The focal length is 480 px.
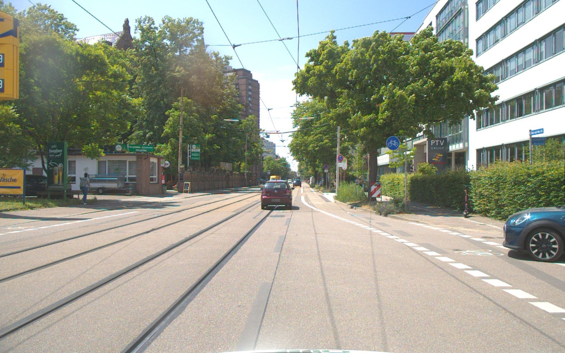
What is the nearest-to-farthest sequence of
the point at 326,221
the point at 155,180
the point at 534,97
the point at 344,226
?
the point at 344,226 → the point at 326,221 → the point at 534,97 → the point at 155,180

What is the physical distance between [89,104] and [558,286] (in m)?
29.4

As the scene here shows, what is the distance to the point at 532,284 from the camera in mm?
6992

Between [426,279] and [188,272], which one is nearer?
[426,279]

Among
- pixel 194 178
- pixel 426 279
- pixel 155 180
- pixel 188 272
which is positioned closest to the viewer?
pixel 426 279

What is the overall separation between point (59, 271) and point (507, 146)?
34.6m

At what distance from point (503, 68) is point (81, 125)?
30753 millimetres

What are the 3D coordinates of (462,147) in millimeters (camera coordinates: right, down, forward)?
(16351, -2333, 44298)

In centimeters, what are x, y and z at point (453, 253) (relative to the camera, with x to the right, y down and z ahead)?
(351, 160, 1002)

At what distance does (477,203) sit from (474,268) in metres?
12.2

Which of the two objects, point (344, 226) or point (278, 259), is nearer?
point (278, 259)

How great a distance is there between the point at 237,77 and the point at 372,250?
71567 millimetres

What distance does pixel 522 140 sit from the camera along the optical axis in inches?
1313

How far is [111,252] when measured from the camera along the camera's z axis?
10.2 meters

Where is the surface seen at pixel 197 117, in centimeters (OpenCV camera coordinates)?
(-1063, -638, 5657)

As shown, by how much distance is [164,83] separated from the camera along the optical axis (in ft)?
200

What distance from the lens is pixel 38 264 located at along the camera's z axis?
29.0ft

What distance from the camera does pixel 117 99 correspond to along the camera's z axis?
31.8 meters

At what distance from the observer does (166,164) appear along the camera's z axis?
45963 millimetres

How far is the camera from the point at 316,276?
750 cm

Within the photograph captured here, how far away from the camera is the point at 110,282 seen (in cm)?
724

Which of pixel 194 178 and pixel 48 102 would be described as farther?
pixel 194 178

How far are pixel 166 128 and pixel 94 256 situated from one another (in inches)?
1940
